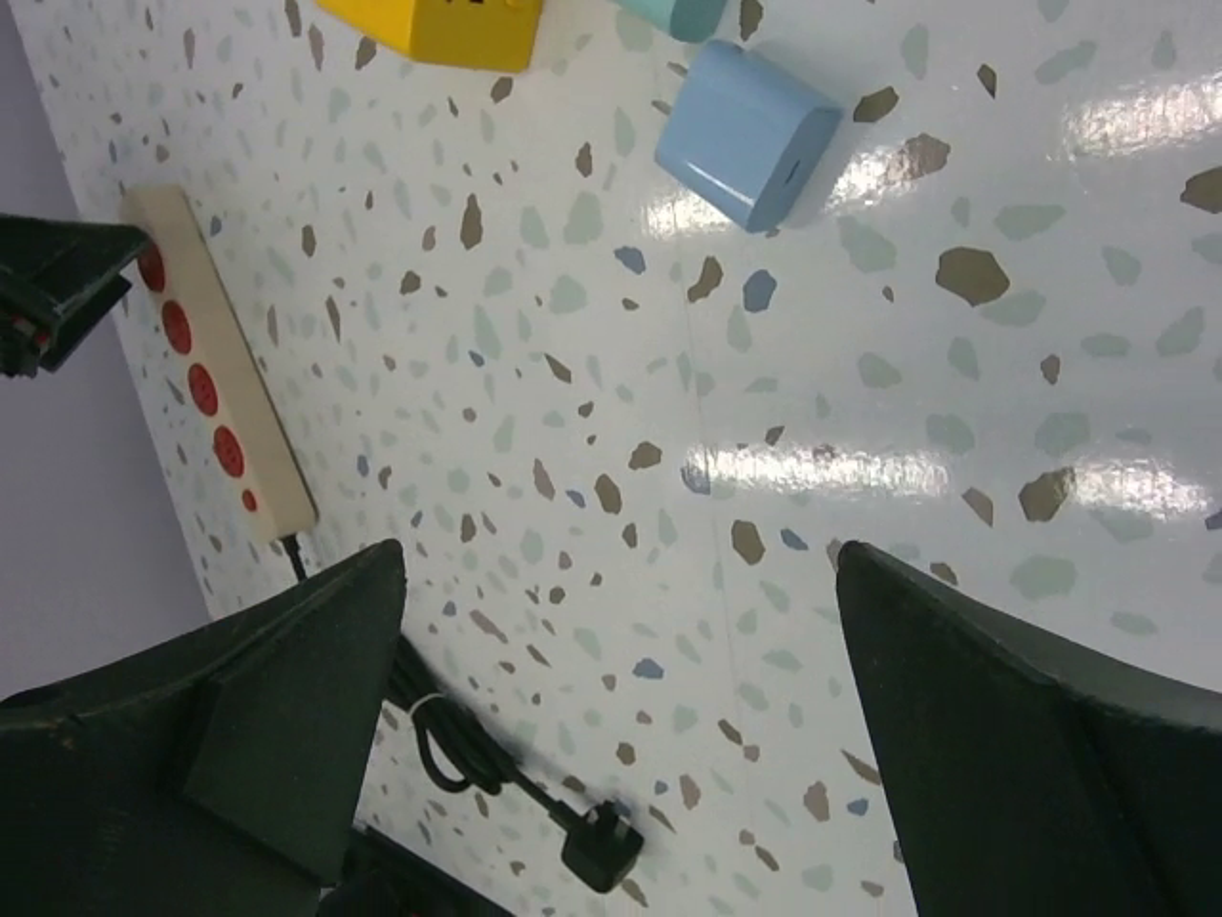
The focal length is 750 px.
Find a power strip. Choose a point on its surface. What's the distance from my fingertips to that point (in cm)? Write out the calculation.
Where the fingertips would meet: at (619, 560), depth ≈ 14.9 cm
Power strip: at (201, 325), depth ≈ 49.0 cm
Forward = object depth − fingertip depth = 49.0 − 14.9 = 34.1 cm
Right of the fingertips ≈ -27.8 cm
Down from the fingertips ≈ -11.3 cm
Total distance = √(forward² + right² + down²) = √(34.1² + (-27.8)² + (-11.3)²) = 45.4 cm
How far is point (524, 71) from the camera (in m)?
0.299
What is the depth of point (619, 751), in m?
0.393
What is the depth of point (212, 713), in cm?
8.2
